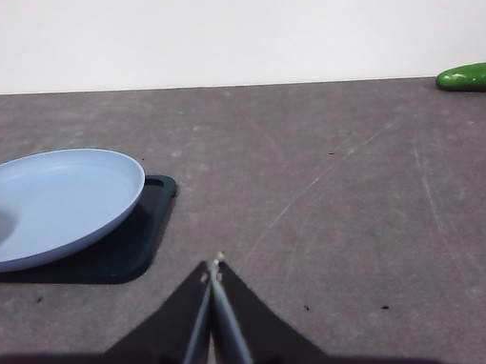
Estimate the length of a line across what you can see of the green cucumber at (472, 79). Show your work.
Actual size ≈ 4.2 cm
Edges: (472, 64), (472, 91)
Size in the image = 91 - 64 = 27 px
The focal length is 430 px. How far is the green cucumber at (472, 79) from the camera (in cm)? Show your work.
Depth = focal length × actual size / size in the image = 430 × 4.2 / 27 = 66.9 cm
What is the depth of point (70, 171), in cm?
47.0
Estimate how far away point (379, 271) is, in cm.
32.9
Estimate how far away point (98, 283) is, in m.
0.336
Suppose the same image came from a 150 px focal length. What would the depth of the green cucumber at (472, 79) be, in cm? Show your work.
Depth = focal length × actual size / size in the image = 150 × 4.2 / 27 = 23.3 cm
